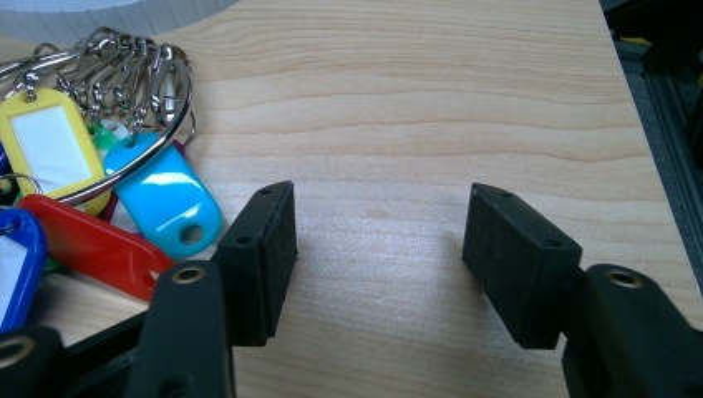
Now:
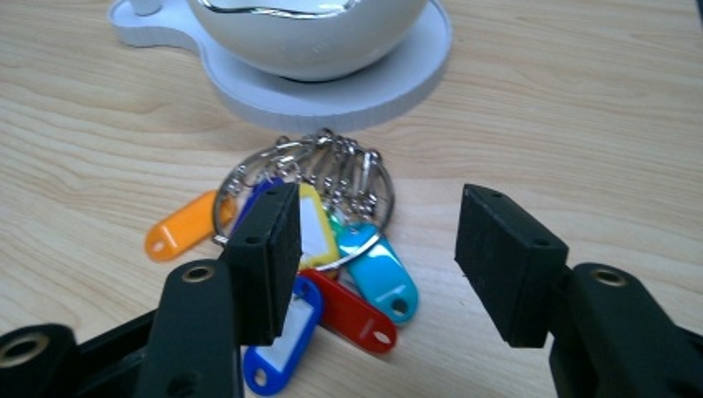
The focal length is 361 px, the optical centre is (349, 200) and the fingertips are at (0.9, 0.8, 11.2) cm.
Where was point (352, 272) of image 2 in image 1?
[122, 198]
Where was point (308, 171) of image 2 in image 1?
[79, 84]
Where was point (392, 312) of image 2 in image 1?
[178, 243]
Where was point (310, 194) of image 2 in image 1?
[60, 104]
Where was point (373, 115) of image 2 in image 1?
[178, 9]
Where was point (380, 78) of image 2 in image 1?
out of view
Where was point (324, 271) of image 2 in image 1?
[74, 200]
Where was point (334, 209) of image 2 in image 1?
[116, 126]
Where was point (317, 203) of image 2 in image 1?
[70, 114]
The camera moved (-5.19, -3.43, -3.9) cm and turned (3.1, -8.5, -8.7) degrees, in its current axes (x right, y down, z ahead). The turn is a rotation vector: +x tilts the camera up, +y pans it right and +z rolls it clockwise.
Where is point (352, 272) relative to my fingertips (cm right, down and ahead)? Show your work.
Same point in image 1: (122, 198)
Lens distortion: small
Without the rotation = (122, 198) rotated by (-3.1, 8.5, 8.7) degrees = (192, 189)
Shift in x = 192 - 352 = -160 px
Pixels from centre = 192 - 349 = -157 px
Depth = (focal length · move right - pixels from centre · move ahead) / shift = (361 · (-5.19) - (-157) · (-3.9)) / (-160) = (-1873.59 - 612.3) / (-160) = -2485.89 / (-160) = 15.5 cm
Right of the camera = (x - centre x) · depth / focal length = (352 - 349) · 15.5 / 361 = 0.1 cm
Down from the camera = (y - centre y) · depth / focal length = (272 - 200) · 15.5 / 361 = 3.1 cm
Offset = (right, down, depth) - fingertips = (0.1, 3.1, 15.5) - (0.9, 0.8, 11.2) = (-0.8, 2.3, 4.3) cm
Would the fingertips close on that exact spot? no
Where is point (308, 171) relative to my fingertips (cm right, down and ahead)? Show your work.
Same point in image 1: (79, 84)
Lens distortion: small
Without the rotation = (79, 84) rotated by (-3.1, 8.5, 8.7) degrees = (175, 83)
Shift in x = 175 - 308 = -133 px
Pixels from centre = 175 - 349 = -174 px
Depth = (focal length · move right - pixels from centre · move ahead) / shift = (361 · (-5.19) - (-174) · (-3.9)) / (-133) = (-1873.59 - 678.6) / (-133) = -2552.19 / (-133) = 19.2 cm
Right of the camera = (x - centre x) · depth / focal length = (308 - 349) · 19.2 / 361 = -2.2 cm
Down from the camera = (y - centre y) · depth / focal length = (171 - 200) · 19.2 / 361 = -1.5 cm
Offset = (right, down, depth) - fingertips = (-2.2, -1.5, 19.2) - (0.9, 0.8, 11.2) = (-3.1, -2.3, 8.0) cm
Would the fingertips close on that exact spot? no
